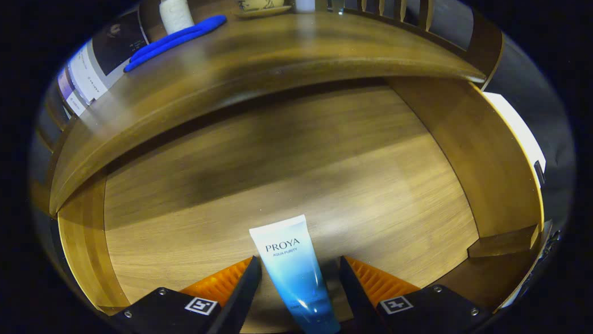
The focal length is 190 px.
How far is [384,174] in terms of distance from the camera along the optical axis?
0.164m

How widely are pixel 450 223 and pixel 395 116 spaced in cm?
15.3

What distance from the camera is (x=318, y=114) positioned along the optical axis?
7.76 inches

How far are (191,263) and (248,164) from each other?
0.126 metres

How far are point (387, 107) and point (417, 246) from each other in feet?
0.601

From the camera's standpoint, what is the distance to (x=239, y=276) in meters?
0.104

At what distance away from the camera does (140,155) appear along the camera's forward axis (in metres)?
0.194

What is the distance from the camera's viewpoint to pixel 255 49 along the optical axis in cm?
8.8

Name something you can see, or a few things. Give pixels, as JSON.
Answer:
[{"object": "white pump bottle", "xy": [175, 11]}]

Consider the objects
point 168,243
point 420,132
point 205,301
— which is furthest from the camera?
point 420,132

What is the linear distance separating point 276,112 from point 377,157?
0.122 meters

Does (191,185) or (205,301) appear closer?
(205,301)

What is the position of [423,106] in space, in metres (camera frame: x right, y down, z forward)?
(0.153, -0.089, 0.178)

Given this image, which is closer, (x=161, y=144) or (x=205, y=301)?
(x=205, y=301)

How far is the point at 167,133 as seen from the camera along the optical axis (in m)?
0.205

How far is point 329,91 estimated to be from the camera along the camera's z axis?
0.212 meters

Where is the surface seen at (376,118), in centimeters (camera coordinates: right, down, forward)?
(9.1, -6.5, 19.3)

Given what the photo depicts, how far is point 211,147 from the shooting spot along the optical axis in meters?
0.187
